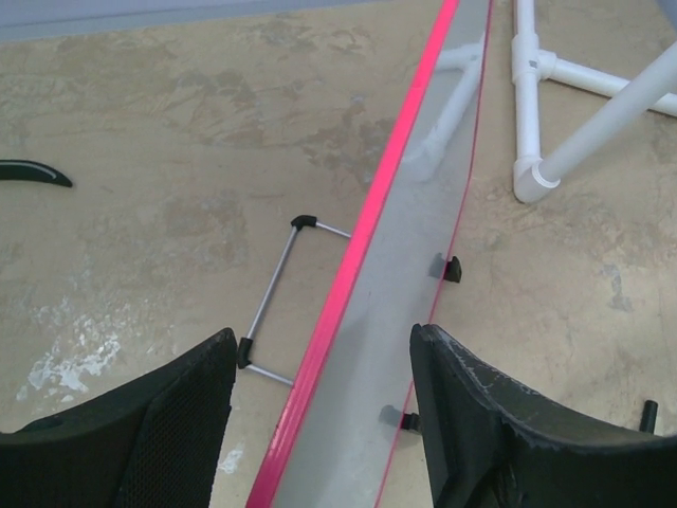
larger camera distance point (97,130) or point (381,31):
point (381,31)
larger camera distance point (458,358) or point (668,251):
point (668,251)
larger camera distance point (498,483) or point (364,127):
point (364,127)
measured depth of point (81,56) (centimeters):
47.5
